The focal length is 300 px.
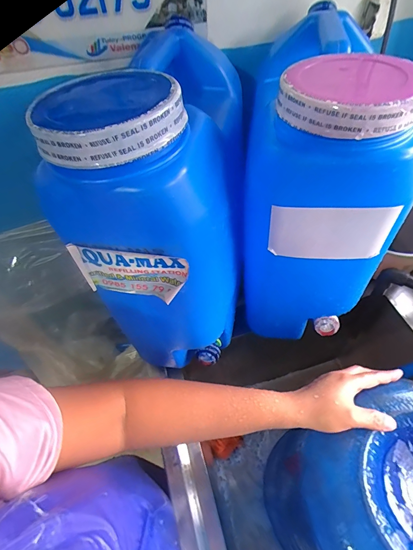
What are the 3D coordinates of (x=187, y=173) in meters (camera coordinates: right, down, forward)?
(-0.015, -0.083, 0.250)

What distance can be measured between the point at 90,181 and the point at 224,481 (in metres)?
0.765

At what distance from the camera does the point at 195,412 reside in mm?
358

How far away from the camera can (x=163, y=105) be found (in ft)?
0.718

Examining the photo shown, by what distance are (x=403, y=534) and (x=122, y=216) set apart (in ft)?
1.330

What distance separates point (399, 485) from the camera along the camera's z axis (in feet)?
1.055

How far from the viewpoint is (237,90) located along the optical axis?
409 mm

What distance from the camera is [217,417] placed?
35.6 cm

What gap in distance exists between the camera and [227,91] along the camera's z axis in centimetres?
38.5

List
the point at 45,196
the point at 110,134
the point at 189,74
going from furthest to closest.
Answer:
the point at 189,74 → the point at 45,196 → the point at 110,134

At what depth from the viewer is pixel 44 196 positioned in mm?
280

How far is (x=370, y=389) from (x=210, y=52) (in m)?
0.467

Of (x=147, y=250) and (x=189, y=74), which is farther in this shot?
(x=189, y=74)

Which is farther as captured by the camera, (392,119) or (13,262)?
(13,262)

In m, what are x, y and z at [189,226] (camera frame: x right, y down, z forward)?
(-0.015, -0.042, 0.263)

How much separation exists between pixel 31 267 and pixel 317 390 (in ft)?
1.957

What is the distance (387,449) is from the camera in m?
0.339

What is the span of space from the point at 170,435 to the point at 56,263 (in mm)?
469

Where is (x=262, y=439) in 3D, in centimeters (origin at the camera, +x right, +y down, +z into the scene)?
(14.0, 41.6, 76.5)

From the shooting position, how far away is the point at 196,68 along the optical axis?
37.5 cm

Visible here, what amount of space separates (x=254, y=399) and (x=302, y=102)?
1.025 feet

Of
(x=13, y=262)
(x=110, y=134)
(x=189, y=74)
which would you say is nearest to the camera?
(x=110, y=134)
